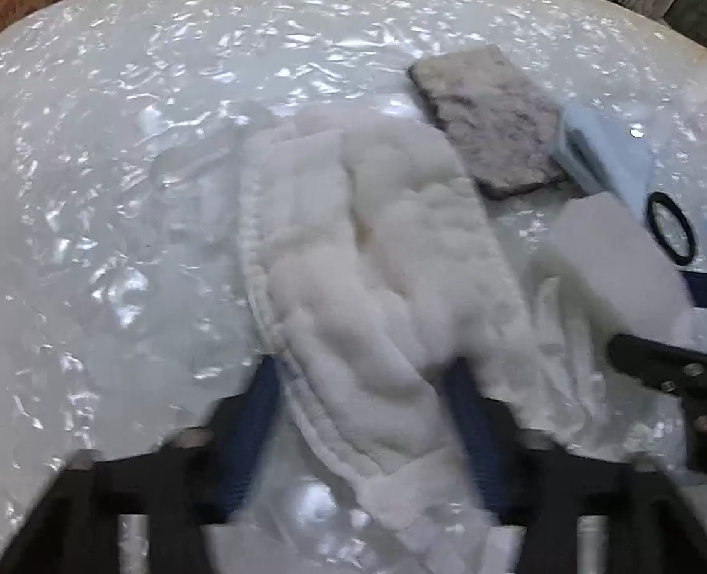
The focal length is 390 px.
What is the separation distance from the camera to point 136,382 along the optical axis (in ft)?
0.386

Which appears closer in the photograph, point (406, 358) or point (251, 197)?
point (406, 358)

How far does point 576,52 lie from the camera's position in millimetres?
219

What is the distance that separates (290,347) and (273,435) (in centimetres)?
3.0

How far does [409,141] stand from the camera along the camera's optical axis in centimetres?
14.9

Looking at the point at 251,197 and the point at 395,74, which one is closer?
the point at 251,197

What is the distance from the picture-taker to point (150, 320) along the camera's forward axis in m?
0.125

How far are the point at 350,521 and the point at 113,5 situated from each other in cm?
33.4

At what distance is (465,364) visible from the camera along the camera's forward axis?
118 mm

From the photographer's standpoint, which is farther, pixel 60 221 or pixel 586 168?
pixel 586 168

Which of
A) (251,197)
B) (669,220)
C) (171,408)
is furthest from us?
(669,220)

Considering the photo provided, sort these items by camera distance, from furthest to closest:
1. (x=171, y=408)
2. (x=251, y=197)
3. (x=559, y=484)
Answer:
(x=251, y=197), (x=171, y=408), (x=559, y=484)

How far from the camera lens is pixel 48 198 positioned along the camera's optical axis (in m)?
0.133

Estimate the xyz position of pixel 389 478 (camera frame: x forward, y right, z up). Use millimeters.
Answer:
(119, 12, -65)

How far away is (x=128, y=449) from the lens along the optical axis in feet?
0.360

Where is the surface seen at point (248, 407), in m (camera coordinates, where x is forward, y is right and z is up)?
(0.094, -0.027, -0.031)

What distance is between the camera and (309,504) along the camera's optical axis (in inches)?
4.45

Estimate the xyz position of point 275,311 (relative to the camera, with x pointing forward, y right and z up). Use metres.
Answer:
(0.131, -0.027, -0.009)

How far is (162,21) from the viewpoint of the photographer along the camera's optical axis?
17.7 cm

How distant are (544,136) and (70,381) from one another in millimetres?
236

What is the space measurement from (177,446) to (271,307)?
0.063 meters

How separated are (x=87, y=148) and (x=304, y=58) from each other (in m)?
0.119

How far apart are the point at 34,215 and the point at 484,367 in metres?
0.201
